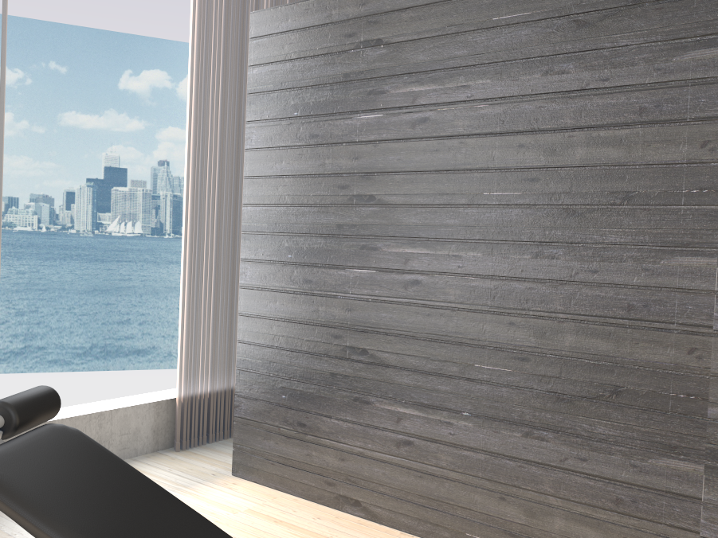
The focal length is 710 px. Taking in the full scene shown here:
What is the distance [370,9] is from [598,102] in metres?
1.03

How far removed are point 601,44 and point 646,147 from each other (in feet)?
1.22

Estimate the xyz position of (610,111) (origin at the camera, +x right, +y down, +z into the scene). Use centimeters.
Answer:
(80, -51, 227)

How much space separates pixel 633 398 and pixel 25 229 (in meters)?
30.8

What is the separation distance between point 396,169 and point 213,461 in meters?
1.75

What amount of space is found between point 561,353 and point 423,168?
85 centimetres

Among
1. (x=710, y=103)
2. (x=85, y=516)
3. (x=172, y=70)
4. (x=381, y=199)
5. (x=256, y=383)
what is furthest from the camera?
(x=172, y=70)

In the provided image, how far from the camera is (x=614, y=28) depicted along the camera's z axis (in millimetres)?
2261

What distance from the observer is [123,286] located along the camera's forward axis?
30.9 meters

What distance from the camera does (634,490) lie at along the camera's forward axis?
222 cm

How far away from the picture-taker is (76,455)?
1.45 meters

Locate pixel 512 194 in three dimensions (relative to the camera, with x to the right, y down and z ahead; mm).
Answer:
(533, -260, 2467)

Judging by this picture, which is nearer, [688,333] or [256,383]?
[688,333]

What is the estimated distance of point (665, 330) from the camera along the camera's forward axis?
2174 mm

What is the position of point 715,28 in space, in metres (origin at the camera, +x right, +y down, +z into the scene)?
(1.05, -0.71, 2.09)

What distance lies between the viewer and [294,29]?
306cm

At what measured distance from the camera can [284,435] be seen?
3.10m

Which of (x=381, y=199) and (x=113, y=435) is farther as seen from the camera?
(x=113, y=435)

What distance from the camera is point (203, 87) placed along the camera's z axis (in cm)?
364

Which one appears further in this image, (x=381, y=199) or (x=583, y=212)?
(x=381, y=199)

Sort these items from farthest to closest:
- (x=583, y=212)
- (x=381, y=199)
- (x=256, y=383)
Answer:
(x=256, y=383), (x=381, y=199), (x=583, y=212)

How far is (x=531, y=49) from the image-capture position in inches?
95.5

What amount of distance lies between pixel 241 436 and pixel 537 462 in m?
1.43
